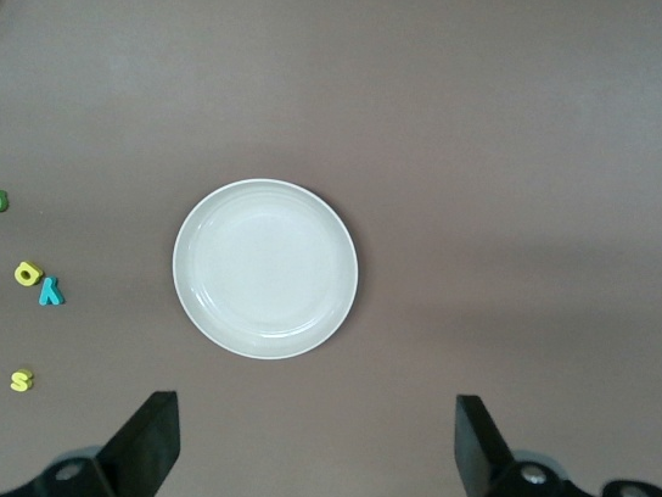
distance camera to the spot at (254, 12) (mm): 471
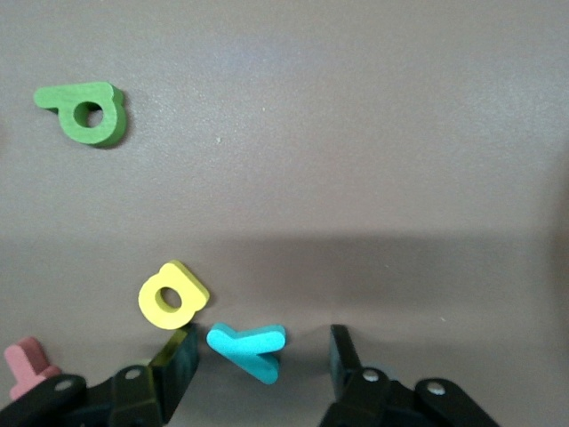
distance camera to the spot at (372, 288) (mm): 149
